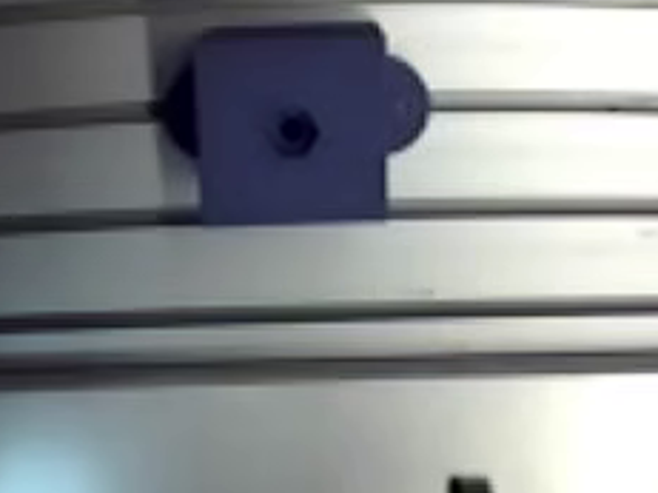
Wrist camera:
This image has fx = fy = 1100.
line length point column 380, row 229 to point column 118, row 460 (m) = 0.17
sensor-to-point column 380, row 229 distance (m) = 0.51
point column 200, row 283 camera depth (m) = 0.52
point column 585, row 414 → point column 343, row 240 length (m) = 0.15
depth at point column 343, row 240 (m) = 0.51
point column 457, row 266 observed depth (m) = 0.52
